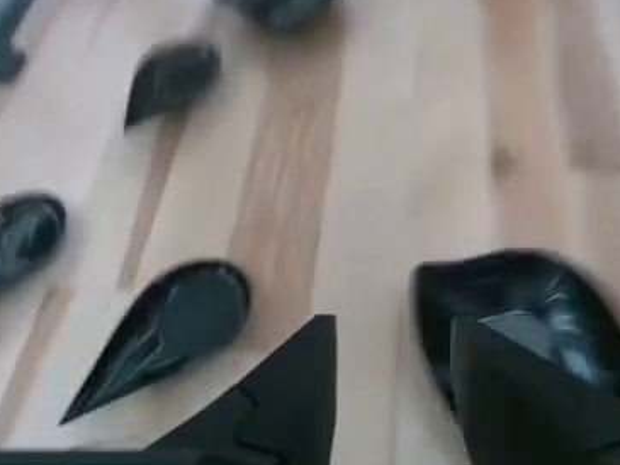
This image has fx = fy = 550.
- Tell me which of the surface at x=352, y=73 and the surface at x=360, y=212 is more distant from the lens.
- The surface at x=352, y=73, by depth.
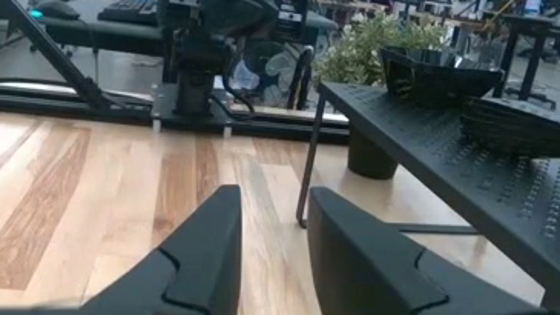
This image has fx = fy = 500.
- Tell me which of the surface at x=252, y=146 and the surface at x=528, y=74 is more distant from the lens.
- The surface at x=528, y=74, by depth.
